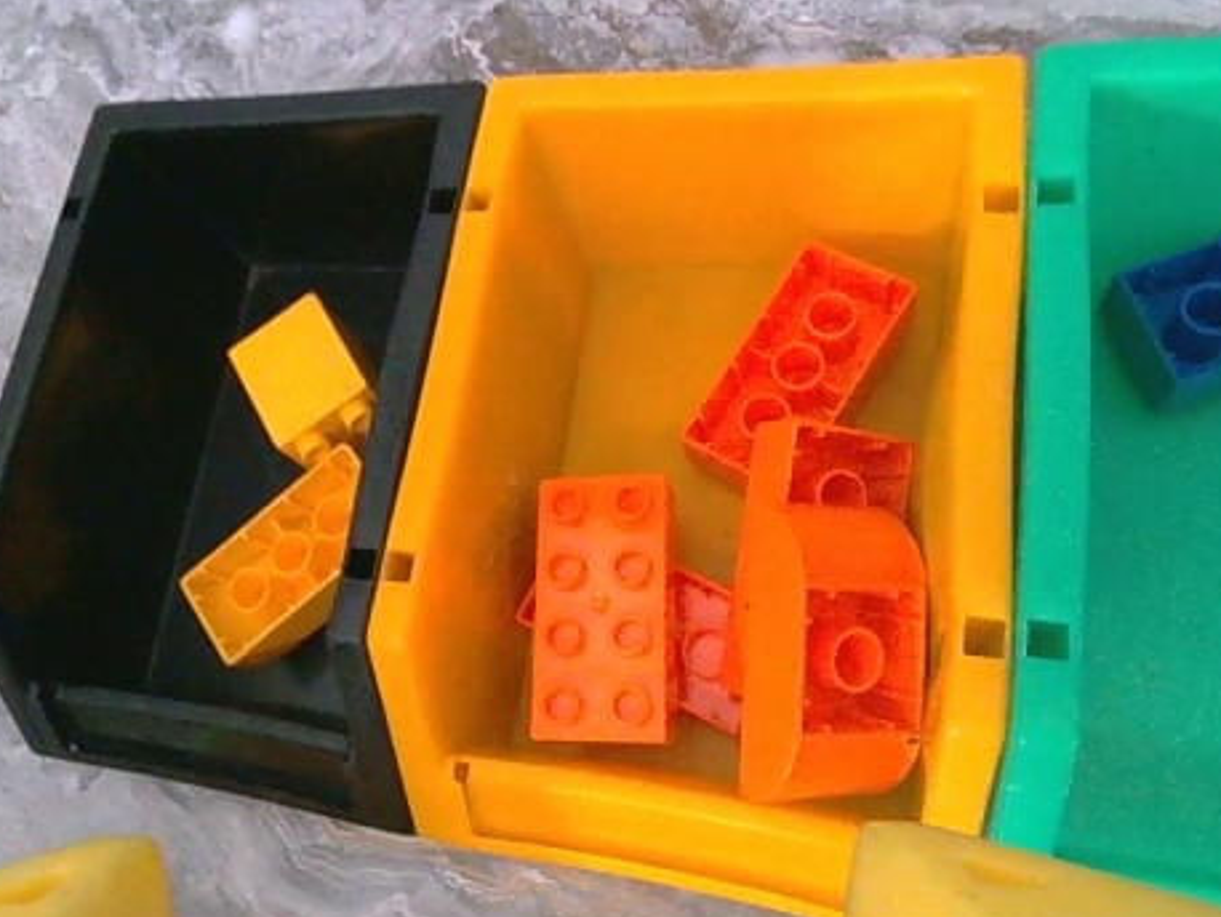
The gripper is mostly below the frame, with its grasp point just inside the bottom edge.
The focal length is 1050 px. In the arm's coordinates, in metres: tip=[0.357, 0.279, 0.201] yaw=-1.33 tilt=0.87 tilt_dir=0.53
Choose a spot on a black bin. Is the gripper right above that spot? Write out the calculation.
Black bin: at (211, 211)
Going straight down, the gripper lands at: (730, 887)
Error right in the image: about -0.137 m
Error up in the image: about 0.200 m
Image right, in the arm's axes = (cos(yaw), sin(yaw)) = (cos(-1.33), sin(-1.33)) = (0.238, -0.971)
Image up, in the arm's axes = (-sin(yaw), cos(yaw)) = (0.971, 0.238)
Move = error right * image right + error up * image up = -0.137 * (0.238, -0.971) + 0.200 * (0.971, 0.238) = (0.162, 0.181) m
New position = tip + move = (0.357, 0.279) + (0.162, 0.181) = (0.519, 0.460) m
Distance to move = sqrt(0.162^2 + 0.181^2) = 0.243 m
Lined up (within 0.02 m)? 0.243 >= 0.02, so no
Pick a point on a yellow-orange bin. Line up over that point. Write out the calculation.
Yellow-orange bin: at (638, 206)
Going straight down, the gripper lands at: (730, 887)
Error right in the image: about -0.006 m
Error up in the image: about 0.169 m
Image right, in the arm's axes = (cos(yaw), sin(yaw)) = (cos(-1.33), sin(-1.33)) = (0.238, -0.971)
Image up, in the arm's axes = (-sin(yaw), cos(yaw)) = (0.971, 0.238)
Move = error right * image right + error up * image up = -0.006 * (0.238, -0.971) + 0.169 * (0.971, 0.238) = (0.163, 0.046) m
New position = tip + move = (0.357, 0.279) + (0.163, 0.046) = (0.520, 0.325) m
Distance to move = sqrt(0.163^2 + 0.046^2) = 0.169 m
Lined up already (within 0.02 m)? 0.169 >= 0.02, so no
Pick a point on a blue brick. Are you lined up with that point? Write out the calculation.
Blue brick: at (1201, 323)
Going straight down, the gripper lands at: (730, 887)
Error right in the image: about 0.121 m
Error up in the image: about 0.122 m
Image right, in the arm's axes = (cos(yaw), sin(yaw)) = (cos(-1.33), sin(-1.33)) = (0.238, -0.971)
Image up, in the arm's axes = (-sin(yaw), cos(yaw)) = (0.971, 0.238)
Move = error right * image right + error up * image up = 0.121 * (0.238, -0.971) + 0.122 * (0.971, 0.238) = (0.147, -0.088) m
New position = tip + move = (0.357, 0.279) + (0.147, -0.088) = (0.504, 0.191) m
Distance to move = sqrt(0.147^2 + (-0.088)^2) = 0.171 m
Lined up (within 0.02 m)? 0.171 >= 0.02, so no
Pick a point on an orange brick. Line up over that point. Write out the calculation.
Orange brick: at (603, 539)
Going straight down, the gripper lands at: (730, 887)
Error right in the image: about -0.021 m
Error up in the image: about 0.078 m
Image right, in the arm's axes = (cos(yaw), sin(yaw)) = (cos(-1.33), sin(-1.33)) = (0.238, -0.971)
Image up, in the arm's axes = (-sin(yaw), cos(yaw)) = (0.971, 0.238)
Move = error right * image right + error up * image up = -0.021 * (0.238, -0.971) + 0.078 * (0.971, 0.238) = (0.071, 0.039) m
New position = tip + move = (0.357, 0.279) + (0.071, 0.039) = (0.428, 0.318) m
Distance to move = sqrt(0.071^2 + 0.039^2) = 0.081 m
Lined up already (within 0.02 m)? 0.081 >= 0.02, so no
